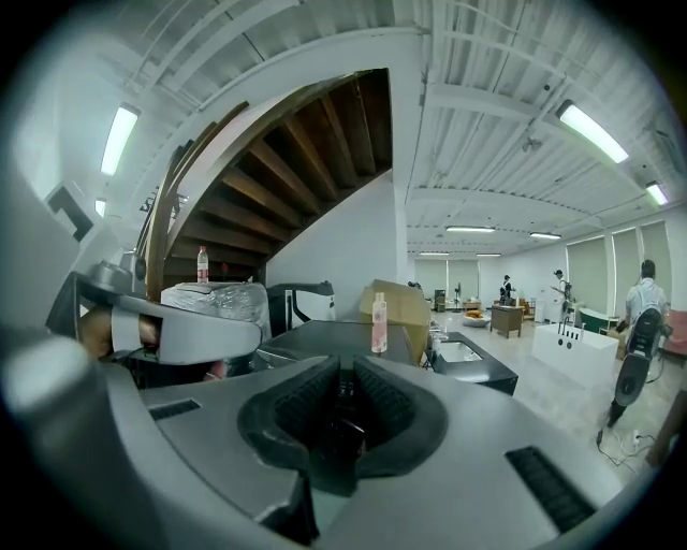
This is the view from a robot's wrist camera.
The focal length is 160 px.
Input: Which is nearer in depth, the surface at (228, 202) or the surface at (497, 265)?
Output: the surface at (228, 202)
Input: What's the z-distance of the surface at (265, 192) from the camera?
Output: roughly 4.1 feet
Input: Find the distance between the surface at (441, 169) and the camera.
Output: roughly 5.8 feet
Input: Going by depth from the camera, is the surface at (487, 339) the nearer one relative to the surface at (379, 283)? Return a boolean.
Output: false
Input: Please report the distance between the lens and the surface at (408, 203).
Output: roughly 8.1 feet
Input: What distance is there between the surface at (379, 283) and the surface at (497, 265)?
Output: roughly 15.8 feet
